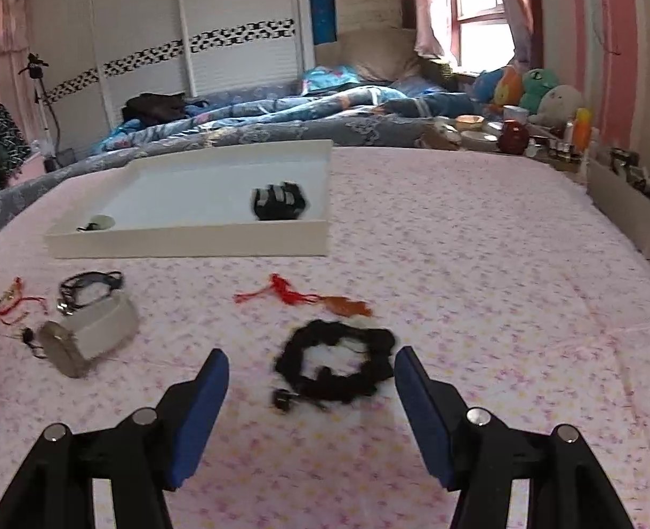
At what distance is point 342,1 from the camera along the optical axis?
2.078m

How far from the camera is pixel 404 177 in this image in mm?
413

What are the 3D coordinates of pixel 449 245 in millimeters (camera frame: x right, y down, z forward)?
(113, -17, 283)

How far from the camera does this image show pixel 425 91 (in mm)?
1786

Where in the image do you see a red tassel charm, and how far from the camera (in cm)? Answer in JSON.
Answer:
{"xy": [303, 299], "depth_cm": 23.1}

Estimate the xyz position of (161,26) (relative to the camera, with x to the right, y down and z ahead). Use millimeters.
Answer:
(-1398, -2085, 2043)

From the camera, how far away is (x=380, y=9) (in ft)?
6.794

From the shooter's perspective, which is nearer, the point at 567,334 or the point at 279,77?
the point at 567,334

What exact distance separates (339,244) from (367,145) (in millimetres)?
570

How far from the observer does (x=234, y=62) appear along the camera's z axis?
7.538ft

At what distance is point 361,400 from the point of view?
16.8cm

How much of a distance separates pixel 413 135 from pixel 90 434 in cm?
85.1

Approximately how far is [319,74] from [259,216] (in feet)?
7.533

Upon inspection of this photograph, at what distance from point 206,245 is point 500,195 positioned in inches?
13.80

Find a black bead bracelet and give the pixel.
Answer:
(335, 361)

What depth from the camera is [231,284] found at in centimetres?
25.4

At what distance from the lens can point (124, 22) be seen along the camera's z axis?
1945 mm

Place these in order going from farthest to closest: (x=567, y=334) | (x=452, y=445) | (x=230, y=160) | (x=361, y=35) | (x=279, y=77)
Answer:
(x=279, y=77) → (x=361, y=35) → (x=230, y=160) → (x=567, y=334) → (x=452, y=445)

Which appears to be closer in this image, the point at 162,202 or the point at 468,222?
the point at 468,222
